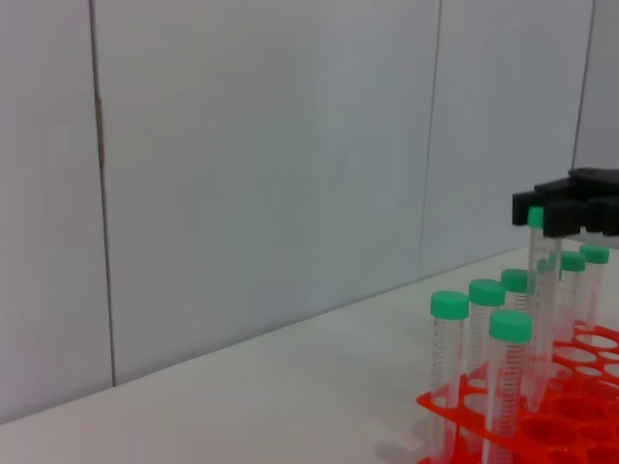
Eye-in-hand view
the spot at [426, 349] depth (mm) ... 537
camera range to the spot at [212, 256] (mm) ... 506
distance between the spot at [74, 26] and the spot at [261, 24] (mm) ... 153
depth of the spot at [536, 397] (mm) ... 342
